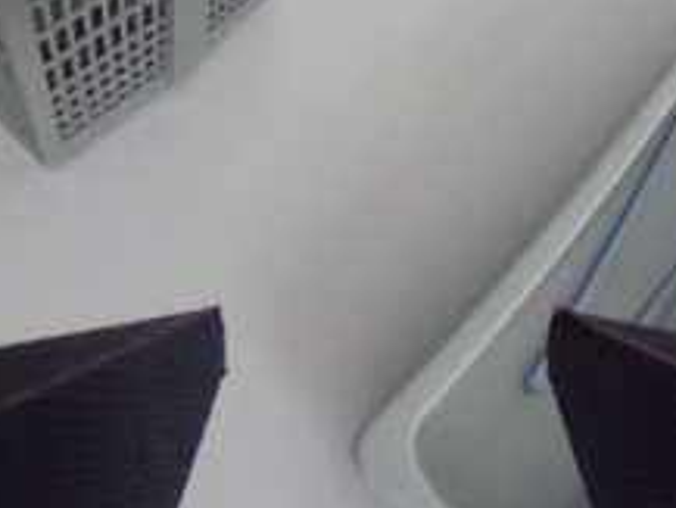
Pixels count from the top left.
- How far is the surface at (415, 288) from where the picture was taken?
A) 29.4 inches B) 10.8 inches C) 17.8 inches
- B) 10.8 inches
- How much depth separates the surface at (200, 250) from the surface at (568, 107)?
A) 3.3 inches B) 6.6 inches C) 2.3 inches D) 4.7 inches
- C) 2.3 inches
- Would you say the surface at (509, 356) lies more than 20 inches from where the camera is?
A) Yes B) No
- B) No
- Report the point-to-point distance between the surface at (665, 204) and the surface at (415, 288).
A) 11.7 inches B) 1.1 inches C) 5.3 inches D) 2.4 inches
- C) 5.3 inches
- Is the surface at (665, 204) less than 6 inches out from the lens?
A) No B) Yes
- A) No
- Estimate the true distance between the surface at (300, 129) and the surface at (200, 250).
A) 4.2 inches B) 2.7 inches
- B) 2.7 inches
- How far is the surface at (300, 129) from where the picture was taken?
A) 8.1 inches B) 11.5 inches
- B) 11.5 inches
